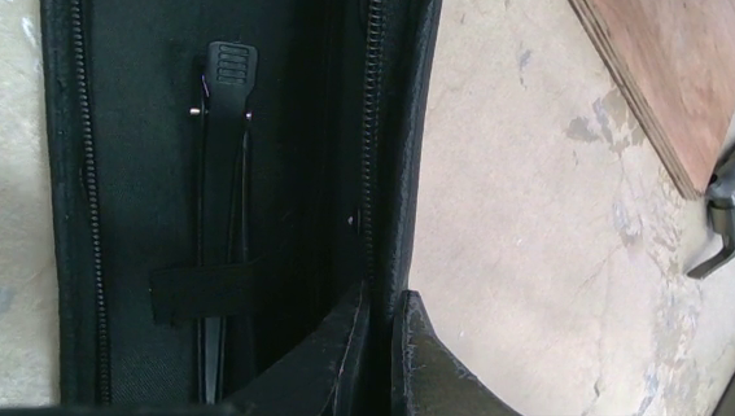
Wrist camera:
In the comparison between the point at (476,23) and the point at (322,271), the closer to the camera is the point at (322,271).
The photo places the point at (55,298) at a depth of 16.0 cm.
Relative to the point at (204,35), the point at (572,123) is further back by 12.1 cm.
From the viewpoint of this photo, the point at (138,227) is 17.1 cm away.
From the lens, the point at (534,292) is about 29.7 cm away.
